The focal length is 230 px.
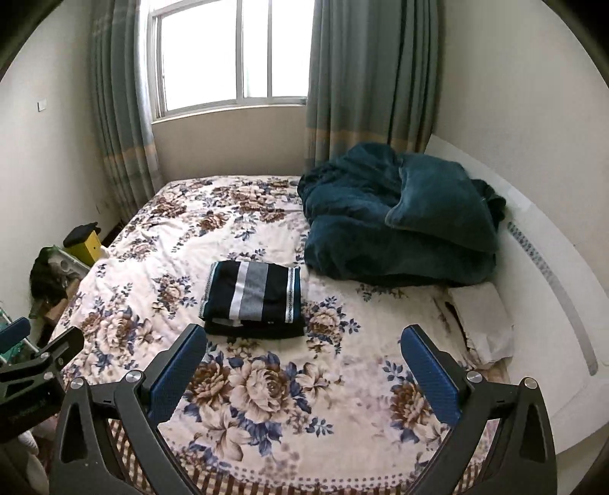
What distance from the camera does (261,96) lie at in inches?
57.68

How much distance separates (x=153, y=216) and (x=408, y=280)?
1.371 meters

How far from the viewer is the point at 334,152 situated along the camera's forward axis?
146.2 centimetres

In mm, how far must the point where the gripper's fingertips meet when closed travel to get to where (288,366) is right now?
536

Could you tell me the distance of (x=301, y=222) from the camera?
1.114 metres

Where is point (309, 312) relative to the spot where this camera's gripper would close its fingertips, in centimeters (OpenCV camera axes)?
(1.3, 15.0, 59.9)

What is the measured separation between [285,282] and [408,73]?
1.414 metres

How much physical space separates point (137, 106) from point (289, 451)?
215.6 cm

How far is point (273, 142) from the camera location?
1.547 metres

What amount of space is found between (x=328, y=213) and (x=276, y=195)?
540 millimetres

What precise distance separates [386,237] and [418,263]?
0.456 feet

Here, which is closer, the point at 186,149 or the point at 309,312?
the point at 309,312

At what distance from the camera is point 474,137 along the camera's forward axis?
83.2 cm

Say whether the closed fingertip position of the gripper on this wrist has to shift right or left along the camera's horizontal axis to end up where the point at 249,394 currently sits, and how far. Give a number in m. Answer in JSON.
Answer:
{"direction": "left", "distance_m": 0.144}

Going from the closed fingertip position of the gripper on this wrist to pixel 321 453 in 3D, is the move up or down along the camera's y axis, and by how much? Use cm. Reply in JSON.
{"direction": "down", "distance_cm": 43.3}

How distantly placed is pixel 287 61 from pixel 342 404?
6.361ft

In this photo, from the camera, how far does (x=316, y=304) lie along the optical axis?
2.466 ft

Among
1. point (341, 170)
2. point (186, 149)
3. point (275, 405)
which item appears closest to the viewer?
point (275, 405)

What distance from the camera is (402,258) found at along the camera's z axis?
0.720m

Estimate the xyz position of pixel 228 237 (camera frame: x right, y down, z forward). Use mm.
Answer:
(-342, -68, 1014)

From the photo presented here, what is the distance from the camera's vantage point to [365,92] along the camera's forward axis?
46.53 inches

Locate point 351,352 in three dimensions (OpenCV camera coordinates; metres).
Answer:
(0.134, 0.285, 0.623)

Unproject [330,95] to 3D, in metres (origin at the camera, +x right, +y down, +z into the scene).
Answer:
(0.160, -1.001, 1.235)

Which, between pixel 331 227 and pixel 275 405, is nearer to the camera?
pixel 275 405

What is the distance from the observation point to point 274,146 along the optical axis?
61.63 inches

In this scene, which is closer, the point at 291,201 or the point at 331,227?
the point at 331,227

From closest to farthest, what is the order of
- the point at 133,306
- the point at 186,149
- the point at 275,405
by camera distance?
the point at 275,405 < the point at 133,306 < the point at 186,149
